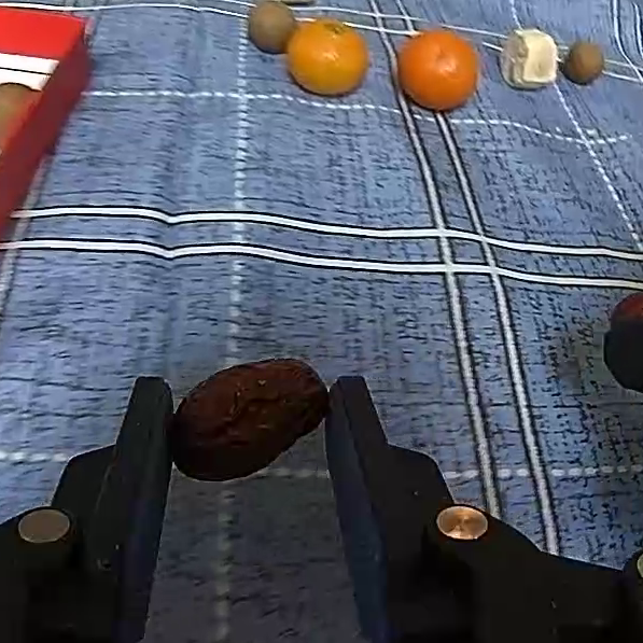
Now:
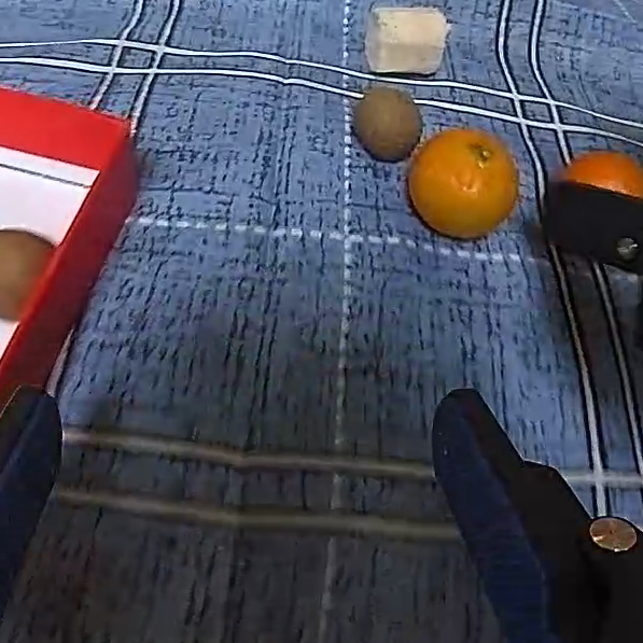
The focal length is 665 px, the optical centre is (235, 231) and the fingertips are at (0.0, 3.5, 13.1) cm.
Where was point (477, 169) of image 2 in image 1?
[333, 41]
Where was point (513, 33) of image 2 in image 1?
out of view
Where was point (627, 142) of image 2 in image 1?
[470, 41]
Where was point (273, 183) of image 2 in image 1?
[188, 67]
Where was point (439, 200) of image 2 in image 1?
[306, 63]
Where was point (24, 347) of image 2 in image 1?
[10, 162]
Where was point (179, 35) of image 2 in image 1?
out of view
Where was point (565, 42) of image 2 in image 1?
out of view
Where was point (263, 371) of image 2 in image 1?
[184, 170]
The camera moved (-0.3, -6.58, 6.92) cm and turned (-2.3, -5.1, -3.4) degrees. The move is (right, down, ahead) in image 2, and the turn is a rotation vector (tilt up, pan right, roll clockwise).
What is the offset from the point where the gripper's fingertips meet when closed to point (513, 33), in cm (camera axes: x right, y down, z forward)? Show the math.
In image 1: out of view, so can't triangulate
Depth by eye ≈ 26.6 cm
Right of the camera ≈ 12.2 cm
Down from the camera ≈ -8.7 cm
Offset = (right, down, depth) - fingertips = (12.2, -8.7, 26.6) - (0.0, 3.5, 13.1) = (12.2, -12.2, 13.5) cm
Between the fingers? no
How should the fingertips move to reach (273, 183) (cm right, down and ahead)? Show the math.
In image 1: (188, 67)
Lens distortion: small
With the camera's turn undone = (188, 67) rotated by (2.3, 5.1, 3.4) degrees = (258, 38)
Parallax in y = 38 - 183 = -145 px
Pixels from centre = 38 - 231 = -193 px
Depth = (focal length · move down - pixels from centre · move ahead) / parallax = (665 · (-6.58) - (-193) · 6.92) / (-145) = (-4375.7 - (-1335.56)) / (-145) = -3040.14 / (-145) = 21.0 cm
Right of the camera = (x - centre x) · depth / focal length = (273 - 235) · 21.0 / 665 = 1.2 cm
Down from the camera = (y - centre y) · depth / focal length = (183 - 231) · 21.0 / 665 = -1.5 cm
Offset = (right, down, depth) - fingertips = (1.2, -1.5, 21.0) - (0.0, 3.5, 13.1) = (1.2, -5.0, 7.9) cm
Between the fingers? no
